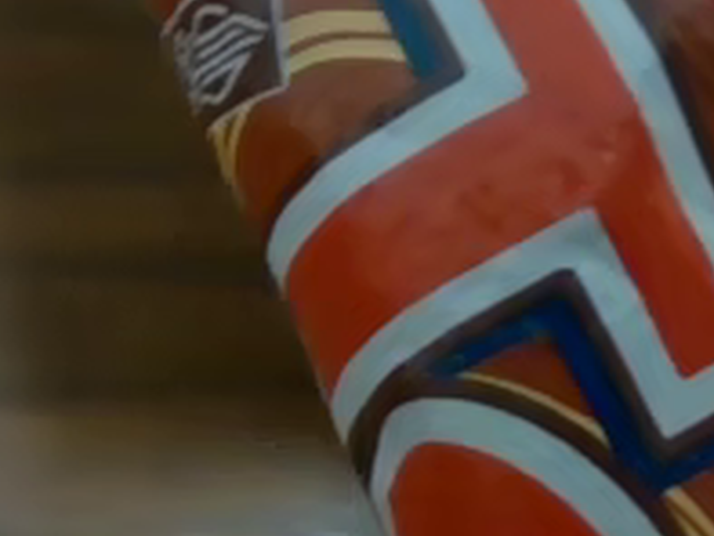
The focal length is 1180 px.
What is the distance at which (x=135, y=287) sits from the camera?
12.0cm

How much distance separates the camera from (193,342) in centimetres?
12.0

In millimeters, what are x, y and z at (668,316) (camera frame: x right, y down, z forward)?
(17, 3, 64)

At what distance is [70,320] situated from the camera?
120 millimetres

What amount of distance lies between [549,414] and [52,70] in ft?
0.227

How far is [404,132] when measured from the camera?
6.9 centimetres

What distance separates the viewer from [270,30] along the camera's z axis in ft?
0.241

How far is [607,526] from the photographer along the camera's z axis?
6.3cm

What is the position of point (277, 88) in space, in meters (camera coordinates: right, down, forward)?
(-0.004, -0.010, 0.072)

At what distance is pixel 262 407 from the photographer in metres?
0.121

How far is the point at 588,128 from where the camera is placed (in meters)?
0.066

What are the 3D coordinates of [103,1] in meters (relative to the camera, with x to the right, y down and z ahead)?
(-0.022, -0.024, 0.116)

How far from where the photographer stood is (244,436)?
0.122m

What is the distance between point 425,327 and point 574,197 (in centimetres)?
1.1
